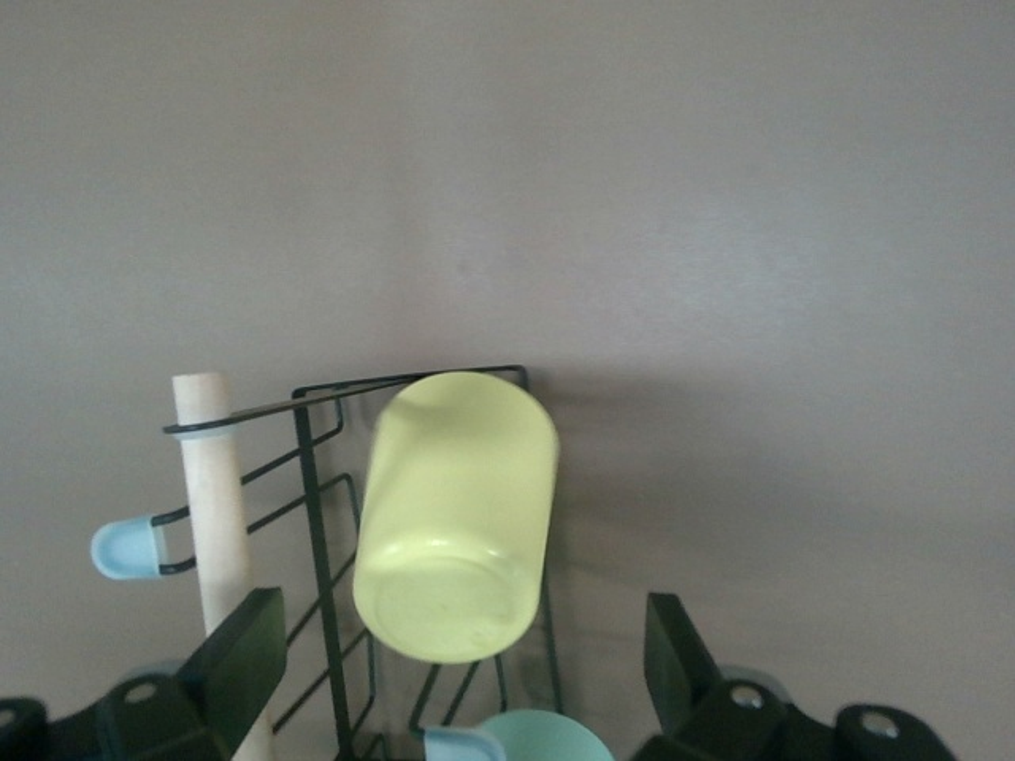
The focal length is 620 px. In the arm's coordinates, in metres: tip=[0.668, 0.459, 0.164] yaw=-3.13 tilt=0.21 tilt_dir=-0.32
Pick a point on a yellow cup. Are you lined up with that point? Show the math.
Yellow cup: pixel (457, 516)
Where the gripper would land: (485, 583)
Gap right in the picture ≈ -0.009 m
Gap up in the picture ≈ 0.019 m
Picture right, in the arm's axes = (cos(yaw), sin(yaw)) = (cos(-3.13), sin(-3.13)) = (-1.000, -0.012)
Picture up, in the arm's axes = (-sin(yaw), cos(yaw)) = (0.012, -1.000)
Move = gap right × picture right + gap up × picture up = -0.009 × (-1.000, -0.012) + 0.019 × (0.012, -1.000) = (0.009, -0.019) m
Goal = tip + move = (0.668, 0.459) + (0.009, -0.019) = (0.677, 0.440) m
Distance to move = √(0.009² + (-0.019)²) = 0.021 m
Lined up (within 0.02 m)? 0.021 ≥ 0.02, so no
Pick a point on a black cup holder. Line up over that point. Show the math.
Black cup holder: pixel (316, 523)
Where the gripper would land: (485, 583)
Gap right in the picture ≈ -0.132 m
Gap up in the picture ≈ -0.027 m (as if seen from straight overhead; perspective puts the point's pixel above the landing spot)
Picture right, in the arm's axes = (cos(yaw), sin(yaw)) = (cos(-3.13), sin(-3.13)) = (-1.000, -0.012)
Picture up, in the arm's axes = (-sin(yaw), cos(yaw)) = (0.012, -1.000)
Move = gap right × picture right + gap up × picture up = -0.132 × (-1.000, -0.012) + (-0.027) × (0.012, -1.000) = (0.132, 0.029) m
Goal = tip + move = (0.668, 0.459) + (0.132, 0.029) = (0.800, 0.488) m
Distance to move = √(0.132² + 0.029²) = 0.135 m
Lined up already (within 0.02 m)? 0.135 ≥ 0.02, so no
